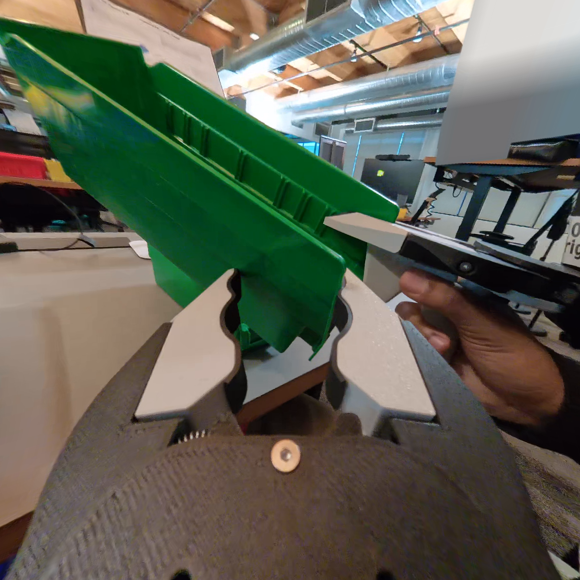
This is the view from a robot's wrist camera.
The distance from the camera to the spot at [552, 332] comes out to 2263 millimetres.
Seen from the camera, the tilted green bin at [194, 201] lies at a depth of 130 millimetres.
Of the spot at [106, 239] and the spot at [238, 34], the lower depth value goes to the spot at [106, 239].
